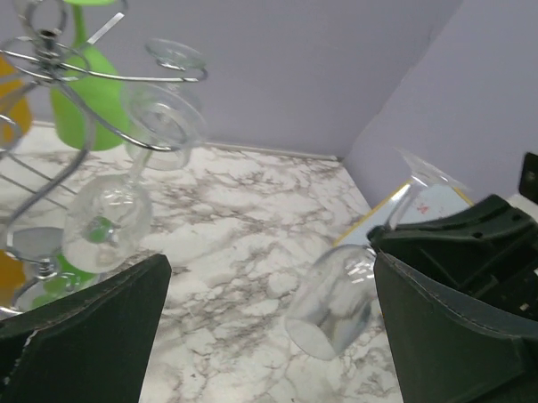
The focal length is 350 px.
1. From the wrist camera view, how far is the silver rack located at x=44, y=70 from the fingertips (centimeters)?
Estimated at 24.9 centimeters.
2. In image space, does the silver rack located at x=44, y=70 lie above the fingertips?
Yes.
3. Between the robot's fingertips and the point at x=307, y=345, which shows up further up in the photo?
In the photo, the robot's fingertips appear further up.
